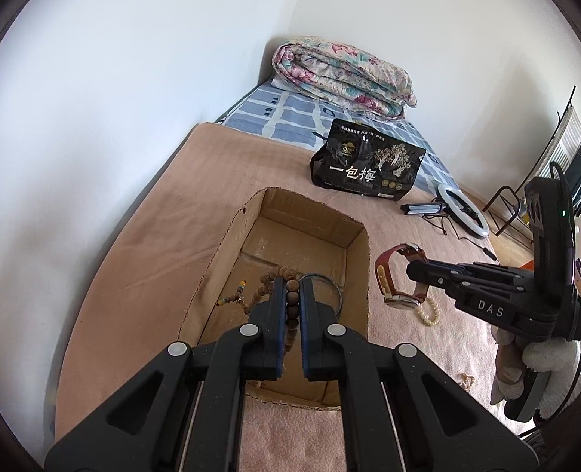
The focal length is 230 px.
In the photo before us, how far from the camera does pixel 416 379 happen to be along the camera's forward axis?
50 mm

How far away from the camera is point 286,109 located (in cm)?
77.1

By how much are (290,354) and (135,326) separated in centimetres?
18.4

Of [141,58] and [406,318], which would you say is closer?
[141,58]

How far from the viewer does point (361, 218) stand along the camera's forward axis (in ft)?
1.450

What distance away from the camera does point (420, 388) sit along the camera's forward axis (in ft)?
0.152

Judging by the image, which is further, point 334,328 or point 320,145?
point 320,145

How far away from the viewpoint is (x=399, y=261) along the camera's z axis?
39.3 centimetres

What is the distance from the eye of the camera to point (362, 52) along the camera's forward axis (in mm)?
794

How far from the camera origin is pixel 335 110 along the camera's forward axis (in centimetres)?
92.7

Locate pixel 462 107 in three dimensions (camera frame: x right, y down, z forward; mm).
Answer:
(1325, -968, 1186)

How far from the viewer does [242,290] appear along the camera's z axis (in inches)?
10.81

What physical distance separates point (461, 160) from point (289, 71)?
165.1cm

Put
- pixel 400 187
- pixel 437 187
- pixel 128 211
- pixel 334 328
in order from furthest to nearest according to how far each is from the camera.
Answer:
pixel 437 187 > pixel 400 187 > pixel 128 211 > pixel 334 328

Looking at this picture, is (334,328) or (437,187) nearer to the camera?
(334,328)

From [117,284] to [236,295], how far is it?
0.159m

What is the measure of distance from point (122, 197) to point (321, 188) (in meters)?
0.378

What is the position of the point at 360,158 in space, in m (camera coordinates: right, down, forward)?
(0.141, -0.156, 0.433)

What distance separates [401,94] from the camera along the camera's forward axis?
861 millimetres

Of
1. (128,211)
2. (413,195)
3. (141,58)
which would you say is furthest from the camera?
(413,195)

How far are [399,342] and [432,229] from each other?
13.15 inches

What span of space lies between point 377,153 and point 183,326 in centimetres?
45.0

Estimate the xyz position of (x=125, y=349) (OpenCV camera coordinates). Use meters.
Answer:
(-0.187, 0.132, 0.188)
